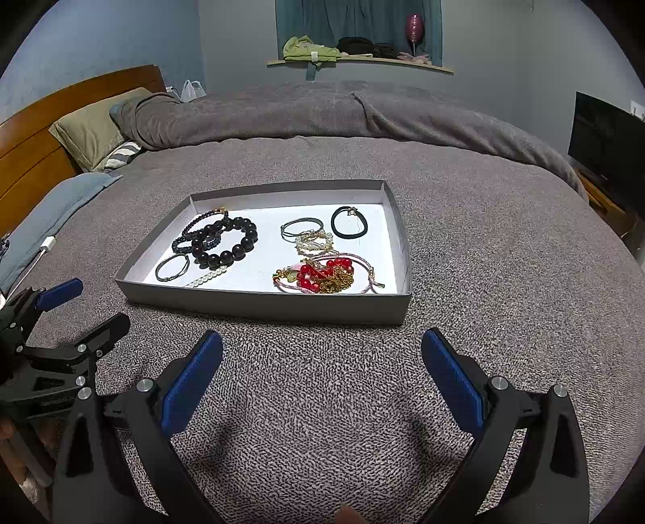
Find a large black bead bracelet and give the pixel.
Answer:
(226, 244)

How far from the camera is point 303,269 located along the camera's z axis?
0.222 m

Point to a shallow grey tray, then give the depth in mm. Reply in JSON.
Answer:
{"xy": [262, 304], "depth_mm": 180}

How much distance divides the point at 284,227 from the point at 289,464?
0.247 m

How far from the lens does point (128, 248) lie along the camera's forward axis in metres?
0.296

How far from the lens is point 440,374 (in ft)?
0.277

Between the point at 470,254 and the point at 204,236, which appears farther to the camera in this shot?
the point at 204,236

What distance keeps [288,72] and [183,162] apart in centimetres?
176.3

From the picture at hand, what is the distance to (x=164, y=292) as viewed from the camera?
0.622ft

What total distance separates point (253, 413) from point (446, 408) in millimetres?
124

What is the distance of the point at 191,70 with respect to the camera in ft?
4.738

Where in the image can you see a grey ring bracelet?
(173, 267)

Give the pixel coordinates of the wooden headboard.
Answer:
[34,138]

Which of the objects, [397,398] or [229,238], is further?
[229,238]

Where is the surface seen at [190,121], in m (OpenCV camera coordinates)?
(-0.486, -0.535, 0.719)

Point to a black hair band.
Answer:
(350,222)

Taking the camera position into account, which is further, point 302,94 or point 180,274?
point 302,94

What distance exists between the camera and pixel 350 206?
1.007 feet

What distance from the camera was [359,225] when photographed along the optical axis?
0.283 metres

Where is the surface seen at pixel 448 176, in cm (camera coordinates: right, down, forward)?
(23.8, -16.4, 39.9)

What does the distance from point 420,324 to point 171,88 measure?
2.172 metres

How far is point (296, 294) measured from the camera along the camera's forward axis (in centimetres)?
16.9
